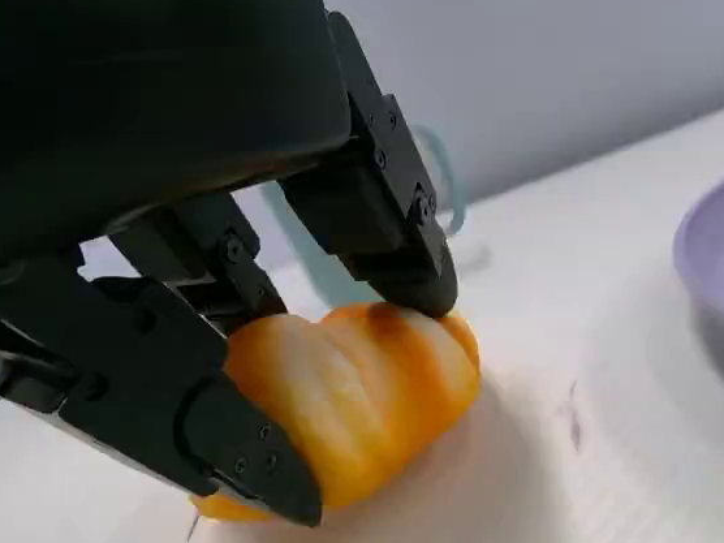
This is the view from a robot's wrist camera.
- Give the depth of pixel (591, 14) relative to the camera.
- 372 millimetres.
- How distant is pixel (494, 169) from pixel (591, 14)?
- 132 millimetres.
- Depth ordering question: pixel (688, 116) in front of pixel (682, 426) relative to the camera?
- No.
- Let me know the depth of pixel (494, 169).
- 441 millimetres.
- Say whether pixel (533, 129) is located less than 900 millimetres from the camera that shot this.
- Yes.
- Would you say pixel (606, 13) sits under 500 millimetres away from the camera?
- Yes.
